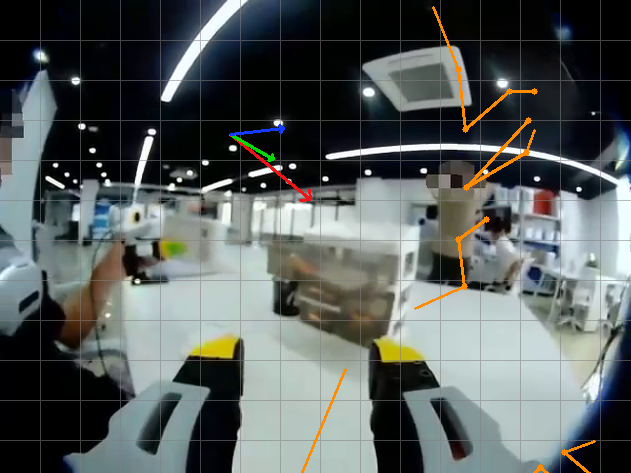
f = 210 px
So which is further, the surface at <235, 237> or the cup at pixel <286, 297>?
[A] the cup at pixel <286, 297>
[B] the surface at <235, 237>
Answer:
[B] the surface at <235, 237>
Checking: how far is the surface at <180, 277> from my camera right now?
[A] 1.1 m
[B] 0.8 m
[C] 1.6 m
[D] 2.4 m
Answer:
[B] 0.8 m
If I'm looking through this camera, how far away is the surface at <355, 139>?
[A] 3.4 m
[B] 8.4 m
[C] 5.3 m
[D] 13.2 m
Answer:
[A] 3.4 m
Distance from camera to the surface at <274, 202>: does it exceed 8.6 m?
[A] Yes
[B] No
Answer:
[B] No
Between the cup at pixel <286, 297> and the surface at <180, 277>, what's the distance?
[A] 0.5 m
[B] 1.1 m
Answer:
[A] 0.5 m
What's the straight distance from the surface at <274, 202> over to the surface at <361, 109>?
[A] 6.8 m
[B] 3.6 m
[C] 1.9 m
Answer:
[B] 3.6 m
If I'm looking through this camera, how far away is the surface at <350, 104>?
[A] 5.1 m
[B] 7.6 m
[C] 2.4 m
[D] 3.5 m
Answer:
[C] 2.4 m
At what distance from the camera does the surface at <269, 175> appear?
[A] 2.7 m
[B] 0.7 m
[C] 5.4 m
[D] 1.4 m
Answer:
[C] 5.4 m
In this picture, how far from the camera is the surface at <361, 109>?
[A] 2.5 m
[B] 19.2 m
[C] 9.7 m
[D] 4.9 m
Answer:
[A] 2.5 m
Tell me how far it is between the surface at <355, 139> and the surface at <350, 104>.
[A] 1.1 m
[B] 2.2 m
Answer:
[A] 1.1 m
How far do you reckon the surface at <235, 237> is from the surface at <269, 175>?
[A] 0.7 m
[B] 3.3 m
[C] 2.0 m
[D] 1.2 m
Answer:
[C] 2.0 m
